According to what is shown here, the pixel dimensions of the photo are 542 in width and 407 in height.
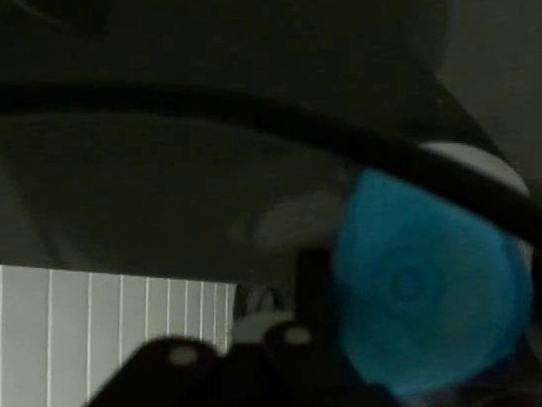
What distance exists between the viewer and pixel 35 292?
57.3 centimetres

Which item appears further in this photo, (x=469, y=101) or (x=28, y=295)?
(x=28, y=295)

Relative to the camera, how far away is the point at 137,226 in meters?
0.367

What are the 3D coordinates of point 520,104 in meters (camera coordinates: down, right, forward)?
(-0.045, 0.113, 0.327)

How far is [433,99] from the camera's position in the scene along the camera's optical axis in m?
0.334

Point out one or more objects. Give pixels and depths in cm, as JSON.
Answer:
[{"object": "translucent blue cap", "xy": [432, 298], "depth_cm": 15.1}]

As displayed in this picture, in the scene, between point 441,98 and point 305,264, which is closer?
point 305,264

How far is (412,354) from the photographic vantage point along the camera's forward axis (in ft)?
0.493

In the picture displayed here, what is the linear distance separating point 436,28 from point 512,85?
0.043m

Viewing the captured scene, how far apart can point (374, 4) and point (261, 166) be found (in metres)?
0.092

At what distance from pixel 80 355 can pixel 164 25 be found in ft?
1.295

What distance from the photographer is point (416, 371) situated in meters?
0.151

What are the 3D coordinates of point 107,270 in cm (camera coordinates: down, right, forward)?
(3.4, -8.2, 37.2)

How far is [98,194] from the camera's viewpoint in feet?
1.213

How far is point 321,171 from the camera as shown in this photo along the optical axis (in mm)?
346

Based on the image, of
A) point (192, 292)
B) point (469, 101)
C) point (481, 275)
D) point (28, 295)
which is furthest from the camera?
point (192, 292)

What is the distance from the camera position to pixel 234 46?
1.149 feet

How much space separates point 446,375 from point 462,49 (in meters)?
0.214
